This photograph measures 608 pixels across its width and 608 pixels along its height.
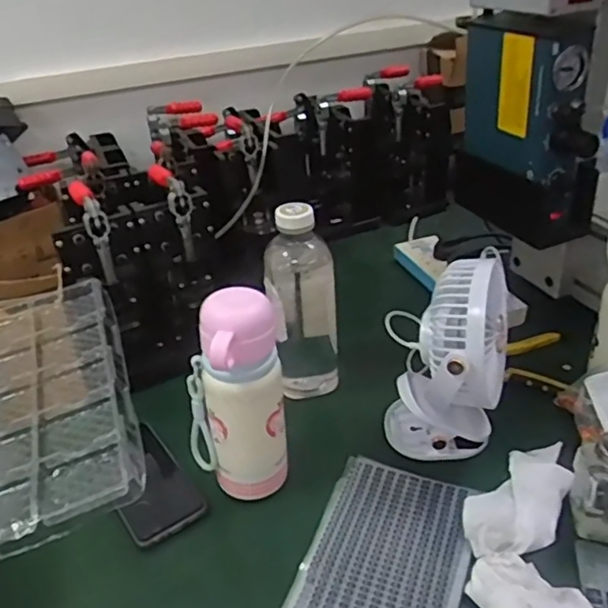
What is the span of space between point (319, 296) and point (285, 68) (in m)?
0.48

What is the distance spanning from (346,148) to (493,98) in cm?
35.1

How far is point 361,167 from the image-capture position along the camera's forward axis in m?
1.28

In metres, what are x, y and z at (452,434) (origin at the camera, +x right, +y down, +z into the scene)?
(0.157, 0.139, 0.644)

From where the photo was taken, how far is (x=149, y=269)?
2.594 ft

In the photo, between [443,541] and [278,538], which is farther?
[278,538]

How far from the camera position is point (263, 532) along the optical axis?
2.080 feet

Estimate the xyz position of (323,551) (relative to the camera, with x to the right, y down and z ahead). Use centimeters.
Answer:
(1.8, 22.7, 55.5)

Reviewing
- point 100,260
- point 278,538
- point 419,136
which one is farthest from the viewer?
point 419,136

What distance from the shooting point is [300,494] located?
0.68m

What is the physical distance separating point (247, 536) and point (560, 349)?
0.46m

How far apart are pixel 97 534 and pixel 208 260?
0.38 meters

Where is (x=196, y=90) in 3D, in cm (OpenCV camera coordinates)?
(-19.2, -38.0, 107.8)

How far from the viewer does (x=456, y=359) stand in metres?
0.54

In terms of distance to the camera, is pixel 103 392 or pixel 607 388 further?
pixel 607 388

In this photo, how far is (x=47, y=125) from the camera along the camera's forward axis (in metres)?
1.05

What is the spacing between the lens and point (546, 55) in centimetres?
65.9

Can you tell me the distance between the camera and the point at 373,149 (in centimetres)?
124.3

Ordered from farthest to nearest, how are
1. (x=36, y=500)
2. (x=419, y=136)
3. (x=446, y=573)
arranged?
(x=419, y=136) > (x=446, y=573) > (x=36, y=500)

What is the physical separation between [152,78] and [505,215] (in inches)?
25.30

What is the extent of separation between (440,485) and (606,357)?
0.27 m

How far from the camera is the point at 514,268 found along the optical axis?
2.959 feet
